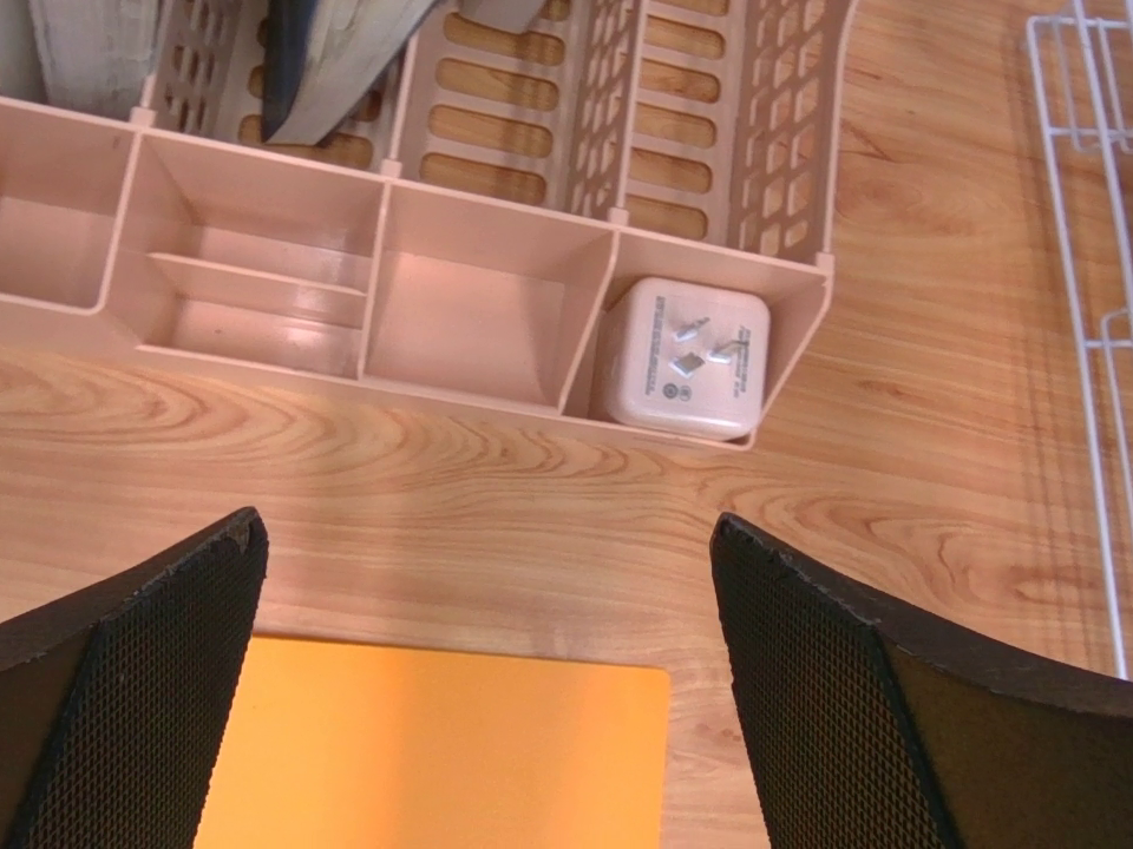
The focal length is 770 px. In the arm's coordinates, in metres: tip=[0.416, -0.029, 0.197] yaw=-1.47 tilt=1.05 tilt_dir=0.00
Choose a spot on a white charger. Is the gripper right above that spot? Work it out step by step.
White charger: pixel (681, 363)
Going straight down, the gripper lands at: (412, 544)
Error right in the picture: about 0.094 m
Error up in the picture: about 0.069 m
Picture right, in the arm's axes = (cos(yaw), sin(yaw)) = (cos(-1.47), sin(-1.47)) = (0.101, -0.995)
Picture up, in the arm's axes = (-sin(yaw), cos(yaw)) = (0.995, 0.101)
Move = error right * picture right + error up * picture up = 0.094 * (0.101, -0.995) + 0.069 * (0.995, 0.101) = (0.078, -0.087) m
Target = tip + move = (0.416, -0.029) + (0.078, -0.087) = (0.494, -0.116) m
Distance to move = sqrt(0.078^2 + (-0.087)^2) = 0.117 m
Lined up (within 0.02 m)? 0.117 >= 0.02, so no
